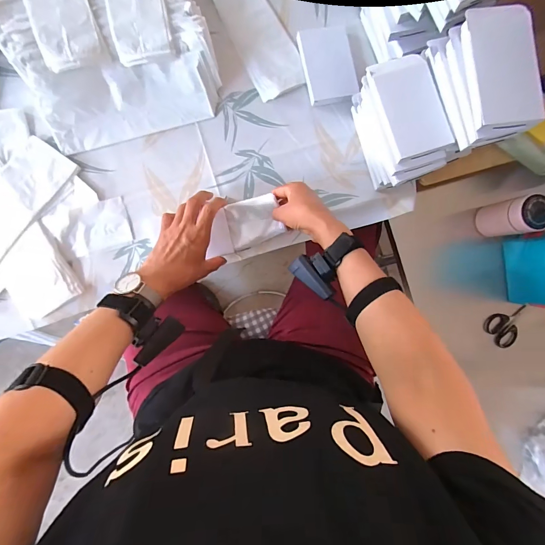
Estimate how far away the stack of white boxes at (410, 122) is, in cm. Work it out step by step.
Opposite edges: (381, 63), (419, 177)
True size ≈ 19.4 cm
Size in pixels = √((419 − 381)² + (177 − 63)²) = 120 px
Focal length ≈ 320 px
Distance = focal length × true size / size in pixels = 320 × 19.4 / 120 = 51.7 cm
